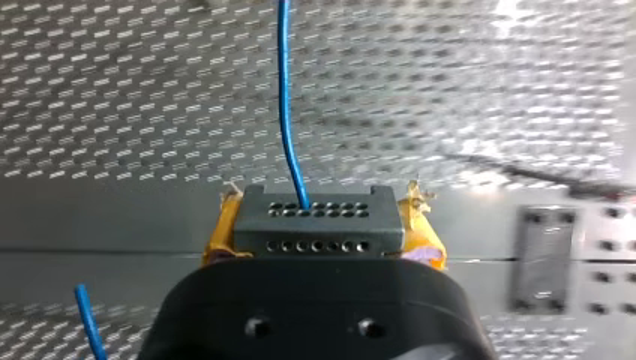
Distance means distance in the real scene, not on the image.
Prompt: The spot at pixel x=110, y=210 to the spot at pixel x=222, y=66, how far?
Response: 17.1 centimetres.

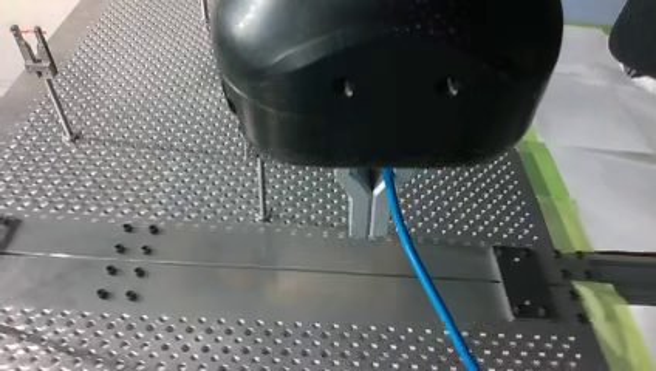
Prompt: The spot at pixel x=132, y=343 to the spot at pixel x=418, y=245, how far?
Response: 34.9 centimetres.

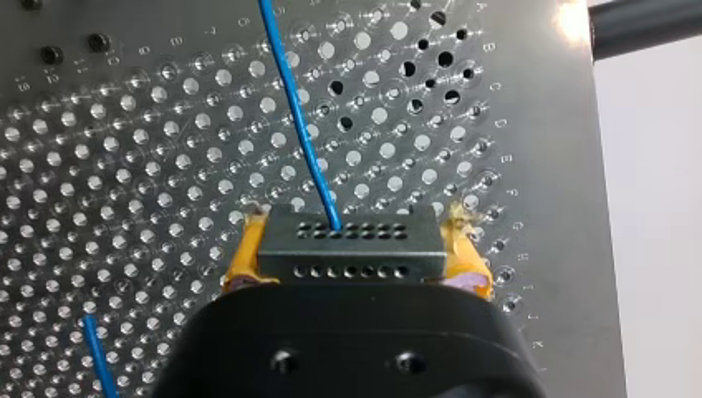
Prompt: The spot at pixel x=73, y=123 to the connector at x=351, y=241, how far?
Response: 25.6 centimetres.

